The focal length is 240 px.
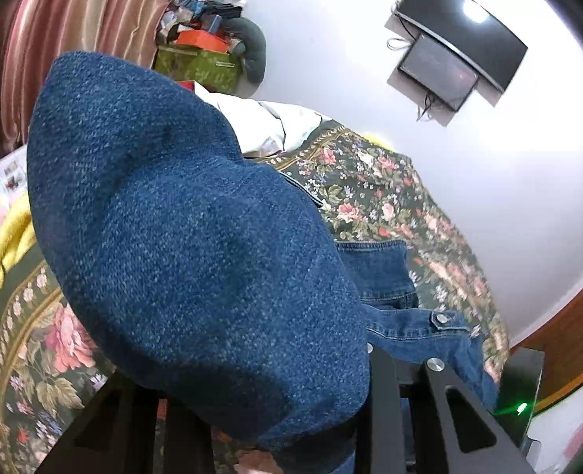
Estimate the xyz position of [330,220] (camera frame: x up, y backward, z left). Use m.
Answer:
(0.026, -0.383, -0.062)

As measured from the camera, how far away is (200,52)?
93.5 centimetres

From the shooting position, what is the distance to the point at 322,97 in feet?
4.23

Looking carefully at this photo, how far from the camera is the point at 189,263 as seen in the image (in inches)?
1.72

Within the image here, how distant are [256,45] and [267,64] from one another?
0.640 feet

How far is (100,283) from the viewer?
0.04 metres

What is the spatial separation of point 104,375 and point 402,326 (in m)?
0.30

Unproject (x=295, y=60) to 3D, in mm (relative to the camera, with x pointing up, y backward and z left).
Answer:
(1092, -1207, -30)

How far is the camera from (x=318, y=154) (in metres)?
0.52

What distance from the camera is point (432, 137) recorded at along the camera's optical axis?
3.758 feet

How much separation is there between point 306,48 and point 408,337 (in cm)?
155.0

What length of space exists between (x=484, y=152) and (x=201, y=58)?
1.68m

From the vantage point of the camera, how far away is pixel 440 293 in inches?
13.42

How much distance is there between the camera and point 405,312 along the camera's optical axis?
0.26 meters

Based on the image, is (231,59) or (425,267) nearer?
(425,267)

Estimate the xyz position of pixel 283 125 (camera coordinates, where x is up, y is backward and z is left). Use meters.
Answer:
(0.283, -0.571, 0.020)

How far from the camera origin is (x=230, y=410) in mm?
44

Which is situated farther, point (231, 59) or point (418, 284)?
point (231, 59)

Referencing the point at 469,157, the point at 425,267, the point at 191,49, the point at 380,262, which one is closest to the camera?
the point at 380,262

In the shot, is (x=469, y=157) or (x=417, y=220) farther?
(x=469, y=157)

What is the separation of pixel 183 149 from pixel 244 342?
4.8 cm

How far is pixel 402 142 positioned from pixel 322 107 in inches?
20.81

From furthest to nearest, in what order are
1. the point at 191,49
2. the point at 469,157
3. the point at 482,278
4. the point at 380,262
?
the point at 469,157 → the point at 191,49 → the point at 482,278 → the point at 380,262
